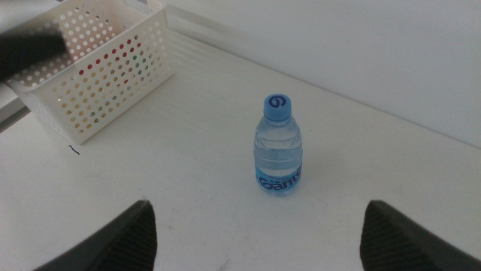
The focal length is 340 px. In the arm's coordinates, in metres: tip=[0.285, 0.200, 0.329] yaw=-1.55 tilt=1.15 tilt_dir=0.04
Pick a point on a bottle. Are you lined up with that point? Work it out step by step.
Bottle: at (278, 154)
Where the gripper would land if it went straight down: below the image
Error right in the image ≈ 0.028 m
Error up in the image ≈ 0.218 m
Image right, in the arm's axes = (cos(yaw), sin(yaw)) = (cos(-1.55), sin(-1.55)) = (0.021, -1.000)
Image up, in the arm's axes = (-sin(yaw), cos(yaw)) = (1.000, 0.021)
Move = error right × image right + error up × image up = 0.028 × (0.021, -1.000) + 0.218 × (1.000, 0.021) = (0.219, -0.023) m
Target = tip + move = (0.285, 0.200) + (0.219, -0.023) = (0.504, 0.177) m
Distance to move = √(0.219² + (-0.023)²) = 0.220 m
Lined up (within 0.02 m)? 0.220 ≥ 0.02, so no
